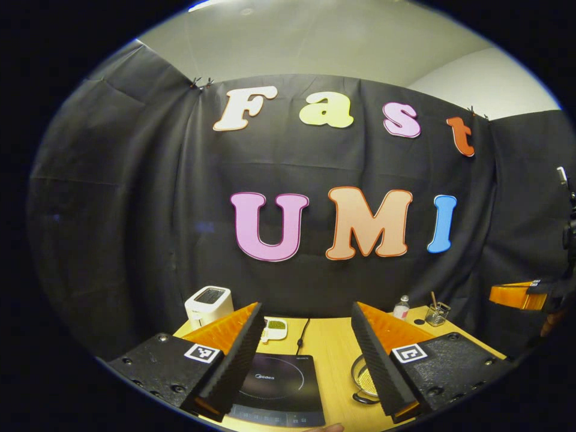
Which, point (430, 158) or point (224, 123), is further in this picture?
point (224, 123)

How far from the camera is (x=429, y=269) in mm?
636

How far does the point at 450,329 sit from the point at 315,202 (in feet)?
2.72

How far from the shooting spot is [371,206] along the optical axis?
2.085 ft

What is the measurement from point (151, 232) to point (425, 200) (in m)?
1.12

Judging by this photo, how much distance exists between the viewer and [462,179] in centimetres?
57.7

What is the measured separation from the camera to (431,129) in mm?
582

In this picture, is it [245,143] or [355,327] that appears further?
[245,143]

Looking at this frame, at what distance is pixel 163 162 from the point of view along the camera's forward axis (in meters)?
0.68

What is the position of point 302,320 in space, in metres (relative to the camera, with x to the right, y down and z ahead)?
(0.049, 0.491, 0.682)

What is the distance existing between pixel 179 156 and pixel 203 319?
0.76m

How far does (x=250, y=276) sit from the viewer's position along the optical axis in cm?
72.5

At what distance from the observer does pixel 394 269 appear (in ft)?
2.13

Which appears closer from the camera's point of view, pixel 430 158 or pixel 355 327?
pixel 355 327

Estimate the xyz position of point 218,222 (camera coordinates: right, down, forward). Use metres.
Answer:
(-0.279, 0.027, 0.733)

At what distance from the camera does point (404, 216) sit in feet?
2.03

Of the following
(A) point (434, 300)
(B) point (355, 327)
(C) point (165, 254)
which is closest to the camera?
(B) point (355, 327)

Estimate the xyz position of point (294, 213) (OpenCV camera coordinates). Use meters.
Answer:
(0.022, -0.011, 0.674)

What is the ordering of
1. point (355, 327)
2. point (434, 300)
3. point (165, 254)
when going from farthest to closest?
point (165, 254)
point (434, 300)
point (355, 327)

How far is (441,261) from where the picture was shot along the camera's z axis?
0.62 meters

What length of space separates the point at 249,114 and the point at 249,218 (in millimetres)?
499

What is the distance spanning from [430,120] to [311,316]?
1126mm

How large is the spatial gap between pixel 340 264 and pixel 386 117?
0.70 m
